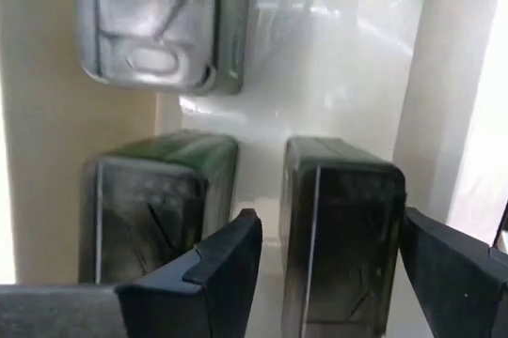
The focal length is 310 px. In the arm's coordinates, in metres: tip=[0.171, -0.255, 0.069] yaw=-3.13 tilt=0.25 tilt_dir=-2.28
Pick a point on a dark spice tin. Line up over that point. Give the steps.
Dark spice tin: pixel (341, 230)
Spot straight below the gripper: (329, 224)
Error right in the image ≈ -0.003 m
Error up in the image ≈ 0.006 m
Image right, in the arm's axes = (cos(yaw), sin(yaw)) = (cos(-3.13), sin(-3.13)) = (-1.000, -0.012)
Image up, in the arm's axes = (-sin(yaw), cos(yaw)) = (0.012, -1.000)
Move = error right · image right + error up · image up = -0.003 · (-1.000, -0.012) + 0.006 · (0.012, -1.000) = (0.003, -0.006) m
Target = tip + move = (0.171, -0.255) + (0.003, -0.006) = (0.174, -0.261) m
Distance to move = √(0.003² + (-0.006)²) = 0.007 m
Lined up before moving (within 0.02 m)? 0.007 < 0.02, so yes
